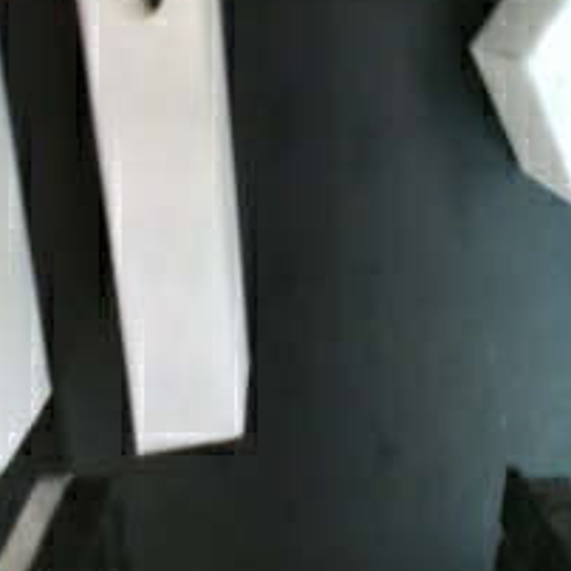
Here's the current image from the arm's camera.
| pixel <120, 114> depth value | 0.122 m |
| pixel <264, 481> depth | 0.168 m |
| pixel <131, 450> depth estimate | 0.166 m |
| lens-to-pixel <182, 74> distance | 0.120 m |
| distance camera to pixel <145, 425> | 0.137 m |
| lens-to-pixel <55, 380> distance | 0.161 m |
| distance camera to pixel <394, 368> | 0.161 m |
